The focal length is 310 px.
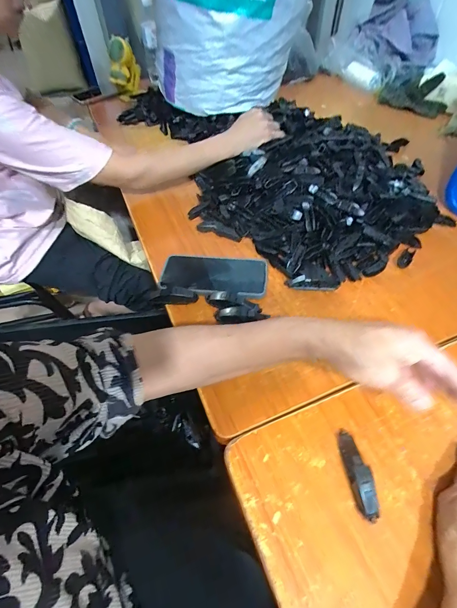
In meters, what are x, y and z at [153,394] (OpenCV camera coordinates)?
(-0.079, 0.096, 0.333)

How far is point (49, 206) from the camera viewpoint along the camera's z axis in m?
0.686

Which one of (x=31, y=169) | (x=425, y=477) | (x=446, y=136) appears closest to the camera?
(x=425, y=477)

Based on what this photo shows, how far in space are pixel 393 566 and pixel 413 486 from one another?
7.5 centimetres

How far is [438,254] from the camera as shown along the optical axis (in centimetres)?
52.7

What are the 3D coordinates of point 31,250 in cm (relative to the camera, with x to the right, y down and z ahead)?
(-44.6, -12.1, 71.1)

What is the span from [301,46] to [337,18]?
0.583 meters

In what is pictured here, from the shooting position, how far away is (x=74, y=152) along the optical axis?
0.530m

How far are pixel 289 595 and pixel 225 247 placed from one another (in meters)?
0.455

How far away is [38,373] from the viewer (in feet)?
0.759

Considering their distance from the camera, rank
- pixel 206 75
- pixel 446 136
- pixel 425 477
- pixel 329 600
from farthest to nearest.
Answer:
pixel 446 136 > pixel 206 75 > pixel 425 477 > pixel 329 600

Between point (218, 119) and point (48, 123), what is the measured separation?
15.26 inches

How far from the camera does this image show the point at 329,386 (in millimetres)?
384

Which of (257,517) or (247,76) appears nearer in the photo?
(257,517)

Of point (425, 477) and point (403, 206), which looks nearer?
point (425, 477)

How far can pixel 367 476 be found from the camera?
0.993 ft

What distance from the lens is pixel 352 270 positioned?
1.637 feet

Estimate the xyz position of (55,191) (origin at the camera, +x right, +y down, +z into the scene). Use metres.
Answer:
(-0.369, -0.239, 0.668)

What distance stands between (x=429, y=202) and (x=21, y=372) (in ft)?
2.354

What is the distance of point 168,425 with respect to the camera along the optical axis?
2.544ft

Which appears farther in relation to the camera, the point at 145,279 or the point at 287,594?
the point at 145,279

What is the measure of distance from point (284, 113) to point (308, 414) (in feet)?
2.234

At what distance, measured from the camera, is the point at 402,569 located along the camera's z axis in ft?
0.905
